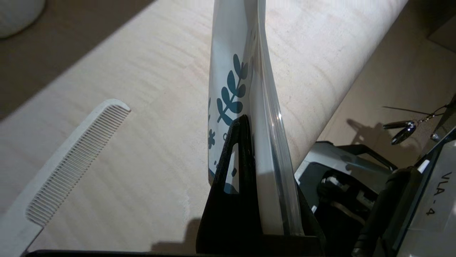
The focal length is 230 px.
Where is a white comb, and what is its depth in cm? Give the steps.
Position in the image: (71, 164)
Opposite edges: (43, 166), (73, 188)
Size in the image = √((73 - 43)² + (188 - 166)²) = 37 px
True size ≈ 2.8 cm
Distance from the camera = focal length × true size / size in the image = 230 × 2.8 / 37 = 17.4 cm
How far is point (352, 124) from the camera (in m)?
1.04
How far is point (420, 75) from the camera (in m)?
1.16
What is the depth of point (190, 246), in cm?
15.9
